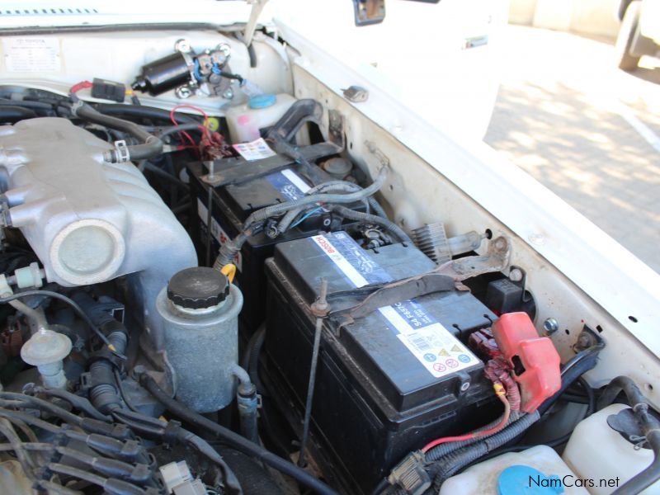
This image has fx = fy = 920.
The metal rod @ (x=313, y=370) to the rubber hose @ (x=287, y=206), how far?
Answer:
22.2cm
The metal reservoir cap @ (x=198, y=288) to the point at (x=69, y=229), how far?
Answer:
13.9cm
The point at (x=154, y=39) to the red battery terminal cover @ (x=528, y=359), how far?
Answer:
77.8cm
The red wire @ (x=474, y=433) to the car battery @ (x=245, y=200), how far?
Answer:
43.5cm
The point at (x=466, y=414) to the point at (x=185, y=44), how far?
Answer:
74.2cm
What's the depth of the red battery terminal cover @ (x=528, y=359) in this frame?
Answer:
88.0cm
